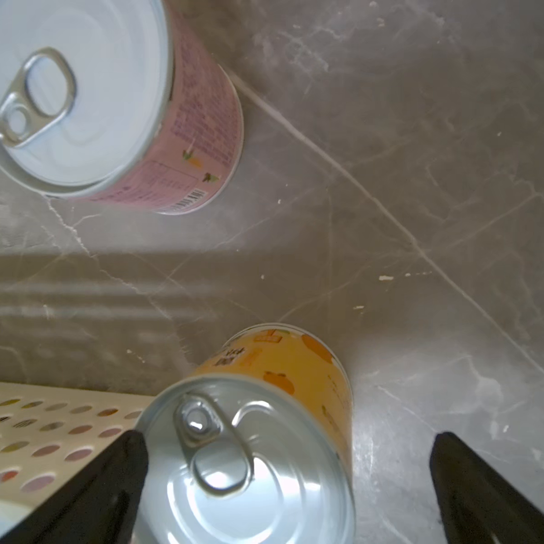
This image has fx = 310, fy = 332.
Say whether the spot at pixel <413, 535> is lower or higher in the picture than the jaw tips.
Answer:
In the picture, the spot at pixel <413, 535> appears lower than the jaw tips.
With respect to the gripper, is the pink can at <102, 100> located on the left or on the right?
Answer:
Confirmed: left.
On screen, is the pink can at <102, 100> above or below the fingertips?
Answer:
The pink can at <102, 100> appears above the fingertips in the picture.
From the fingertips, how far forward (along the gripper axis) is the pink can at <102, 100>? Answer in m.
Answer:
About 0.045 m.
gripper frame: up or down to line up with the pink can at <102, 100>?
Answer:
Shift up.
